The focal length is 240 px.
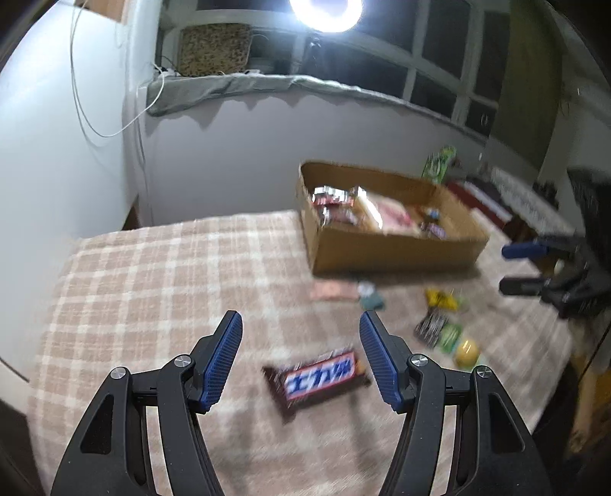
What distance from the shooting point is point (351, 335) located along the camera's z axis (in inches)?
7.82

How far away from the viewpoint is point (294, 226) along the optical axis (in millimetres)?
308

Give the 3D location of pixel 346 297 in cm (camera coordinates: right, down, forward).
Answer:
(4.5, 4.3, 22.8)

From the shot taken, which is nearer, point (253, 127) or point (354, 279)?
point (354, 279)

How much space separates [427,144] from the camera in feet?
2.651

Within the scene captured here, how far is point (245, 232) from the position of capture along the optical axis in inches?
11.18

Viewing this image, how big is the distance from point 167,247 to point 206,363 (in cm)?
21.8

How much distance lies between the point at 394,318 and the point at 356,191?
0.181 m

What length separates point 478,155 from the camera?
940 millimetres

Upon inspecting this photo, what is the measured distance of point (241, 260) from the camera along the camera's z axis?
0.250 meters

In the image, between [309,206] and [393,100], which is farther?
[393,100]

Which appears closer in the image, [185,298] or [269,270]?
[185,298]

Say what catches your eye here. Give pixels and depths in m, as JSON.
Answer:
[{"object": "glossy plastic-wrapped chocolate bar", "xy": [319, 378], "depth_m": 0.147}, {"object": "cardboard box", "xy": [393, 250], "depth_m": 0.231}]

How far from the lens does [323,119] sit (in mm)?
636

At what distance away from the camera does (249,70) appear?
2.578 feet

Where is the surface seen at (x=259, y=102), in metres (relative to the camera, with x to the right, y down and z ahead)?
(-0.115, -0.419, 0.546)

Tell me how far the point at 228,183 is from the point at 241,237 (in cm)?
47.2

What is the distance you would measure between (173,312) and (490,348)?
1.104 feet
